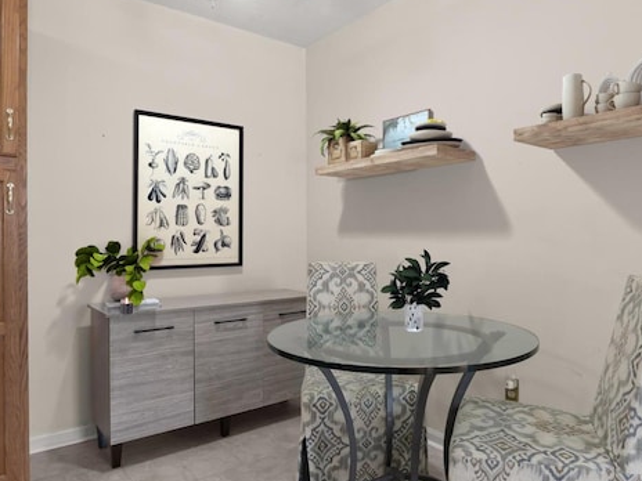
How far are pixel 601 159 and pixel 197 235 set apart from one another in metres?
2.60

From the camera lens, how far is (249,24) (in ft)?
11.5

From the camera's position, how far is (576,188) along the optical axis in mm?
2085

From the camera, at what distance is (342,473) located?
6.94 ft

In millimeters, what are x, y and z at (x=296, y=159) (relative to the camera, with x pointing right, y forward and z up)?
(-191, 3921, 680)

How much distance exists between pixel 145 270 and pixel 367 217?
1.47 metres

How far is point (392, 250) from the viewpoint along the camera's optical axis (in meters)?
3.11

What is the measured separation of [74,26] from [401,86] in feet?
6.80

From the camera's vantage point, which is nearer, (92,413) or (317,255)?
(92,413)

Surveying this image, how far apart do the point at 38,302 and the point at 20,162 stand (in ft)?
3.32

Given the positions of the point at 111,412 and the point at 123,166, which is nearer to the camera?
the point at 111,412

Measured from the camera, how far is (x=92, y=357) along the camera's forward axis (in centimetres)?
304

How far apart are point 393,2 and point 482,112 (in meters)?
1.12

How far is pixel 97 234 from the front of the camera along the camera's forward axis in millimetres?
3113

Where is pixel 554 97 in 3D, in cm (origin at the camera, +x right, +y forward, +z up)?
(114, 217, 70)

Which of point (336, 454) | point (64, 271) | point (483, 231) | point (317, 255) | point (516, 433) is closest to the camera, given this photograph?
point (516, 433)

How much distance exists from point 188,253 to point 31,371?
44.1 inches

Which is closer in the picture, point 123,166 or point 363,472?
point 363,472

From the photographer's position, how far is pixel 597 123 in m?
1.70

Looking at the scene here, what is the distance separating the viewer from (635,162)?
1869mm

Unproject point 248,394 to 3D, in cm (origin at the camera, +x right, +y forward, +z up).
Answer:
(-45, 310, -99)

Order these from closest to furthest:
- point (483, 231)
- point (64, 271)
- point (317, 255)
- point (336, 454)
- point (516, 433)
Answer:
point (516, 433)
point (336, 454)
point (483, 231)
point (64, 271)
point (317, 255)

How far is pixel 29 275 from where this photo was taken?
9.56 ft
